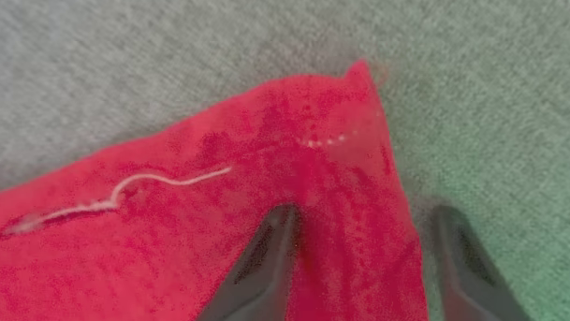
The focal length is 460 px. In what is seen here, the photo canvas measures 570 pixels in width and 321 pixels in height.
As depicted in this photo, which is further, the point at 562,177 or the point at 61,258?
the point at 61,258

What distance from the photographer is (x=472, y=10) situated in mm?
88

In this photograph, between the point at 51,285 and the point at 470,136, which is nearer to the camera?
the point at 470,136

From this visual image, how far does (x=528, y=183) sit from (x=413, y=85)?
0.031 meters

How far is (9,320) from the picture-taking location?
114 mm

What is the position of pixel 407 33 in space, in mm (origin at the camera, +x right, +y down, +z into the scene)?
(25, -26, 91)

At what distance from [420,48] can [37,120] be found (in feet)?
0.267

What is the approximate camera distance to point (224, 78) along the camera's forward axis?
0.098m

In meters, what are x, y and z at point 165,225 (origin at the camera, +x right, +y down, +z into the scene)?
(-0.025, 0.014, 0.107)

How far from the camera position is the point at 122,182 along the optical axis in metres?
0.106

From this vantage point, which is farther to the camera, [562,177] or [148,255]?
[148,255]

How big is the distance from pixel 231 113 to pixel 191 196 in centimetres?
2.1

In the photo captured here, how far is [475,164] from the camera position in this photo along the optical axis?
0.091 m

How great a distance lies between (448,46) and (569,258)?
50 mm

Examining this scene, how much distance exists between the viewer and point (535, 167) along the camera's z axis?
0.291ft

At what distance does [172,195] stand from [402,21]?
6.1 centimetres

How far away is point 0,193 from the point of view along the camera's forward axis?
0.109 metres

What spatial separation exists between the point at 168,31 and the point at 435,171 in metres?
0.062

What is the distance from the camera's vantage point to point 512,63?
0.087 metres

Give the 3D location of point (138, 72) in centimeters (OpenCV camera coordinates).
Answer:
(-3.0, -1.8, 10.1)

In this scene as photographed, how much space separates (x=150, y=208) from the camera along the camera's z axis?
0.107m
